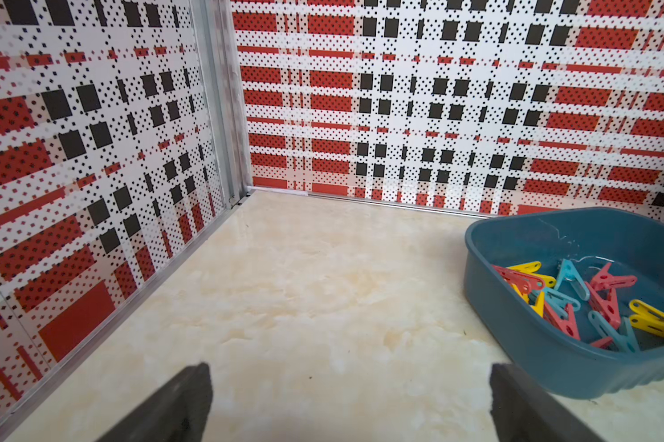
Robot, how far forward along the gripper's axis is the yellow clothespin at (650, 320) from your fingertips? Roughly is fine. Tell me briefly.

15 centimeters more.

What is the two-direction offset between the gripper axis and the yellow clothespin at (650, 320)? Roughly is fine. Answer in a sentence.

Move the gripper 29 centimeters to the right and 13 centimeters down.

